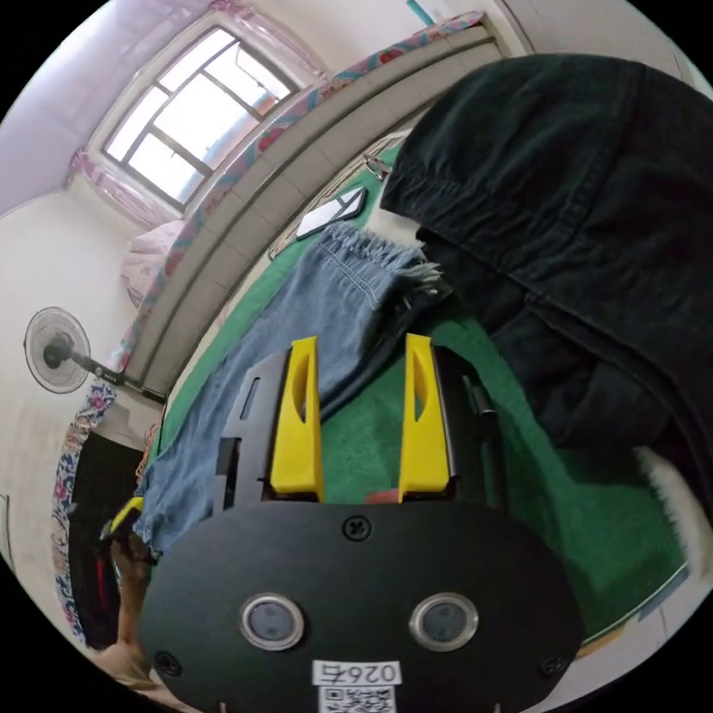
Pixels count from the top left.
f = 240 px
distance from the spot at pixel <229, 273> to the spot at pixel <240, 177>, in millimeters? Leave out the unit. 507
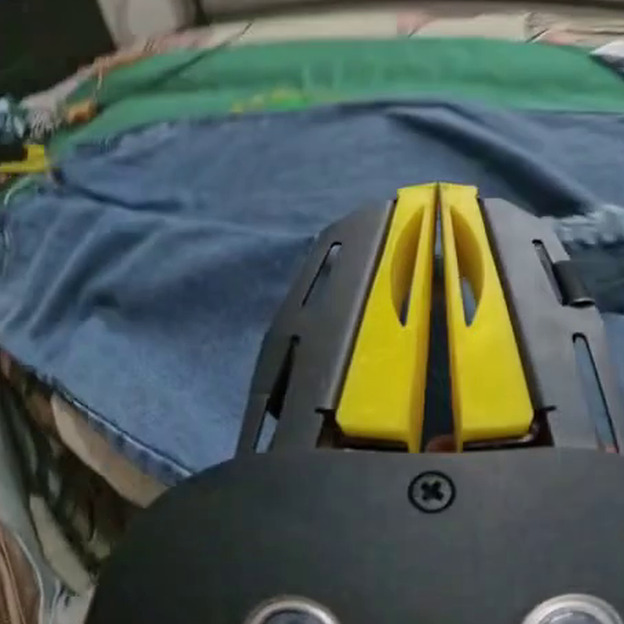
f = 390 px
distance from the spot at pixel <513, 145> to the spot at pixel <360, 535>, in millimeters? Leave out the unit. 414
